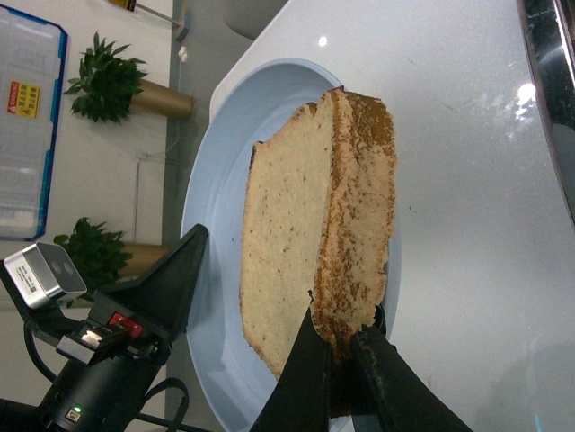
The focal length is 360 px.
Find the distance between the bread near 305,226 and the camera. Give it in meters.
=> Depth: 0.117 meters.
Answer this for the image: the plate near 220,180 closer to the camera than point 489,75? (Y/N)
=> Y
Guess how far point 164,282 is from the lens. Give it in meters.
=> Depth: 0.253 meters.
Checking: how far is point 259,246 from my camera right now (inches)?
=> Depth: 6.6 inches.
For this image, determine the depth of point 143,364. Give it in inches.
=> Estimated at 9.7 inches.
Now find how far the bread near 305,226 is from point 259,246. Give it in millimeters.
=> Around 56 millimeters.
